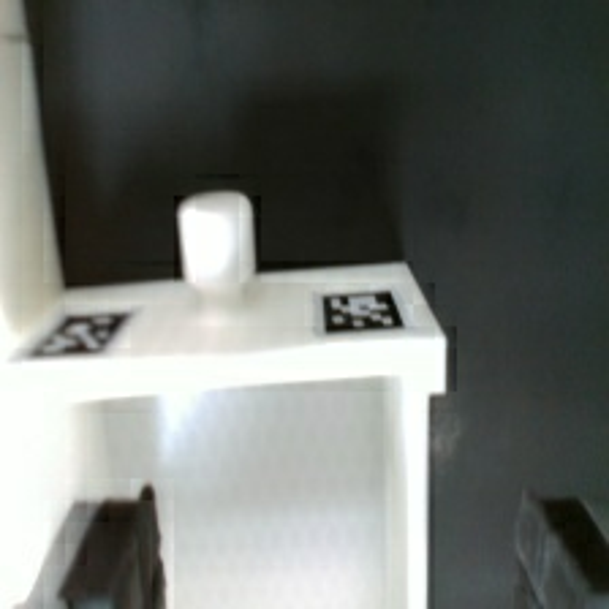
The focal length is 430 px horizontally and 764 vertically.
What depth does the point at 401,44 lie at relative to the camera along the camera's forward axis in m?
0.13

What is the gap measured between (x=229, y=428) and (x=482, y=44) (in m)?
0.11

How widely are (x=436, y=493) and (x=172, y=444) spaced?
98mm

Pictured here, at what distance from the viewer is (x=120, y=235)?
5.62 inches

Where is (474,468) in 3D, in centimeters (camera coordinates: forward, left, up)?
(15.9, -6.1, -3.5)

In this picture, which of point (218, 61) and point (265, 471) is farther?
point (265, 471)

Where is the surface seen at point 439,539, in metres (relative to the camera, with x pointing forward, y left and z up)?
(0.165, -0.050, -0.052)

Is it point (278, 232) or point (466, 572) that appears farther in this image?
point (466, 572)

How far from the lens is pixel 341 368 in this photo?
10.4cm

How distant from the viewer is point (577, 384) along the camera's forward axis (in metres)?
0.15

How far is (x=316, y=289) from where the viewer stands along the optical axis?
0.13 meters

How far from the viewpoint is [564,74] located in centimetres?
13.3

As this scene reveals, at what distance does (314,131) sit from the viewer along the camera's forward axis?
5.36 inches

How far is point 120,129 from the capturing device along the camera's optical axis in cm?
13.6

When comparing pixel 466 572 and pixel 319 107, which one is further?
pixel 466 572

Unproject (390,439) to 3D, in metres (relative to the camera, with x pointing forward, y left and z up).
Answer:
(0.145, -0.028, -0.027)

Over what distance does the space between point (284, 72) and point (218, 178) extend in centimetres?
2.8

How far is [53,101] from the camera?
135mm

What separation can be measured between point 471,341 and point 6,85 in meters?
0.15

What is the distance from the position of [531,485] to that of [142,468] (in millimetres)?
143

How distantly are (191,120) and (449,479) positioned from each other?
11.6cm
